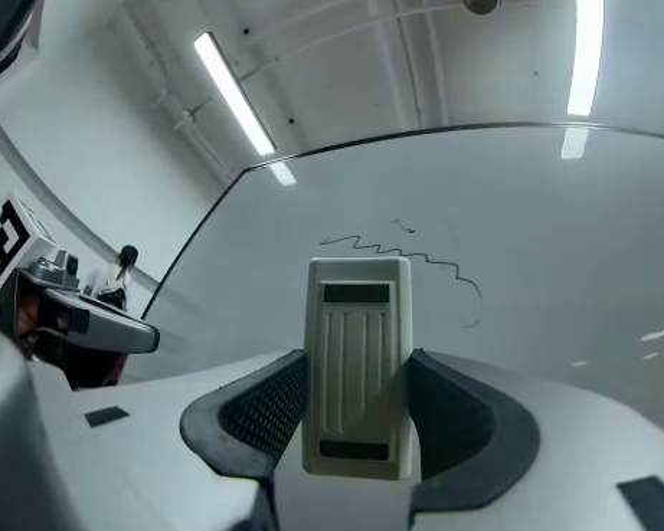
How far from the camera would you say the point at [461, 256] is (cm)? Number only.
21

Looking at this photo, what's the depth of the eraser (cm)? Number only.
9

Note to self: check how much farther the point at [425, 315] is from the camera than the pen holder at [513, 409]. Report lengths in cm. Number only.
no pen holder in view

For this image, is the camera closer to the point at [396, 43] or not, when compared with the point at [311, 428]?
no

